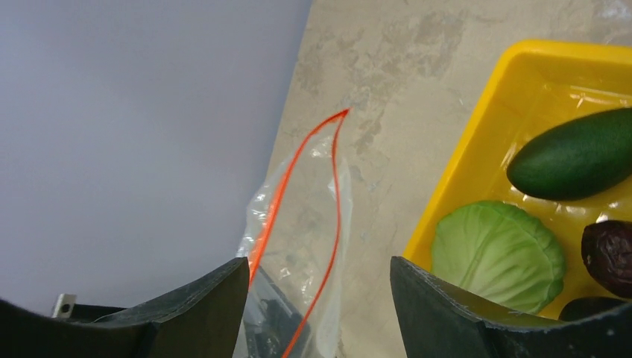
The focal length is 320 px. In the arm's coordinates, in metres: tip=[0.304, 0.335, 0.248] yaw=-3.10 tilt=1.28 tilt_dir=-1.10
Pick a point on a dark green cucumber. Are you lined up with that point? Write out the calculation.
Dark green cucumber: pixel (573, 162)
Where the gripper would land, going straight down: (487, 271)
Error right in the image ≈ 0.060 m
Error up in the image ≈ 0.071 m
Image right, in the arm's axes = (cos(yaw), sin(yaw)) = (cos(-3.10), sin(-3.10)) = (-0.999, -0.042)
Image up, in the arm's axes = (-sin(yaw), cos(yaw)) = (0.042, -0.999)
Move = error right × image right + error up × image up = 0.060 × (-0.999, -0.042) + 0.071 × (0.042, -0.999) = (-0.057, -0.073) m
Goal = tip + move = (0.304, 0.335) + (-0.057, -0.073) = (0.247, 0.262) m
Length of the move = √((-0.057)² + (-0.073)²) = 0.093 m
Lined up (within 0.02 m)? 0.093 ≥ 0.02, so no
